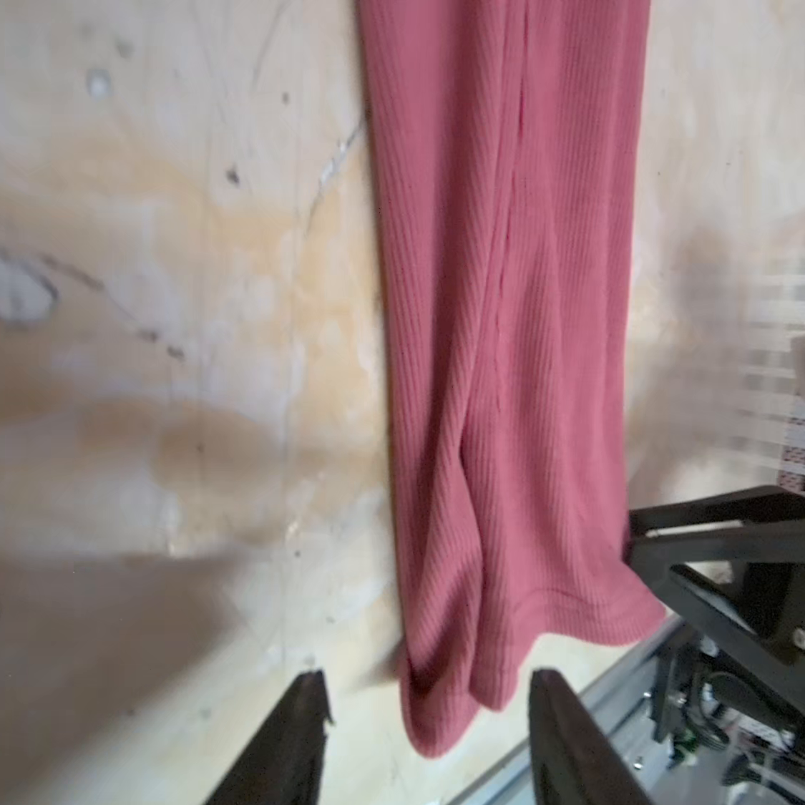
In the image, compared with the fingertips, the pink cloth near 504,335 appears higher.
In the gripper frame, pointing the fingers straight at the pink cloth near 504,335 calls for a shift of 24mm right and 47mm up.
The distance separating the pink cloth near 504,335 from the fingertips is 90mm.
